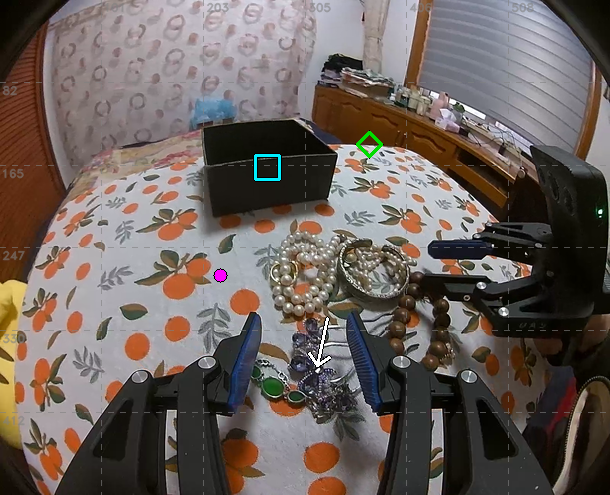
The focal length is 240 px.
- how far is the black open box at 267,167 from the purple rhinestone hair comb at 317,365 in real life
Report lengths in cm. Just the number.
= 16.6
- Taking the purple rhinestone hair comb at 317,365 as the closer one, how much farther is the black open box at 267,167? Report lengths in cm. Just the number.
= 7.1
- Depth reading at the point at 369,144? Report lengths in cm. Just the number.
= 157.3
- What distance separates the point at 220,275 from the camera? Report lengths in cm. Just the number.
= 17.4
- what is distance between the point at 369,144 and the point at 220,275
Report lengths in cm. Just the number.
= 174.1
